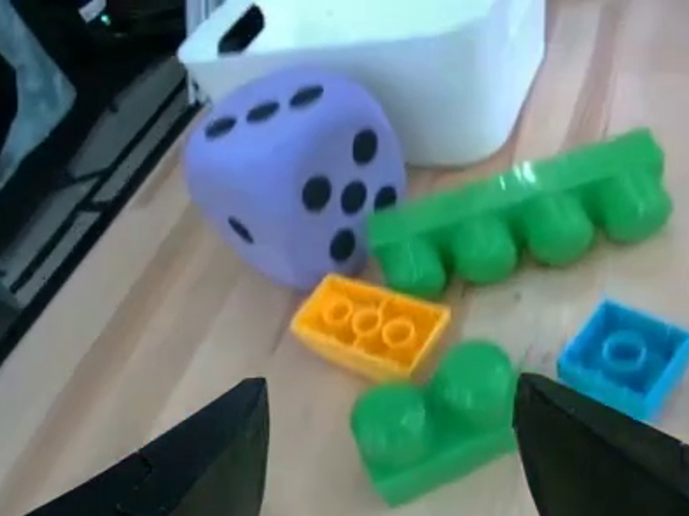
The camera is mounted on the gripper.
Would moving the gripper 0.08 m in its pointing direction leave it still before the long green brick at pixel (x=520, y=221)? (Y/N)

Y.

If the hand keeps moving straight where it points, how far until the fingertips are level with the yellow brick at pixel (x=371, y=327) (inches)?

5.1 in.

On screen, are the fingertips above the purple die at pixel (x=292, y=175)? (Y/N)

N.

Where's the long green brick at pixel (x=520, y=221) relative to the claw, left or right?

Right.

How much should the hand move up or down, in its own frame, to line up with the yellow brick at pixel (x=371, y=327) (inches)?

Down 1.4 in.

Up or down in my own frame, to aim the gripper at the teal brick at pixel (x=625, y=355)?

Down.

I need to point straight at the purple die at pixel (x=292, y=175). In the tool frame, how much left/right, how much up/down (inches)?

Left 1.4 in; up 1.0 in.

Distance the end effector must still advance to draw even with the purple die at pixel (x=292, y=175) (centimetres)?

14.5 cm.

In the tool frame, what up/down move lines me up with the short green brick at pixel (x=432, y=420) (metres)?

Down 0.046 m.

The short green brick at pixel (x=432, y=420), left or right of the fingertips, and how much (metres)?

Right 0.017 m.

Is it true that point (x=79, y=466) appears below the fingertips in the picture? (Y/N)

Y.

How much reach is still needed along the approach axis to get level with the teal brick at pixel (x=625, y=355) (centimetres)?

7.9 cm.

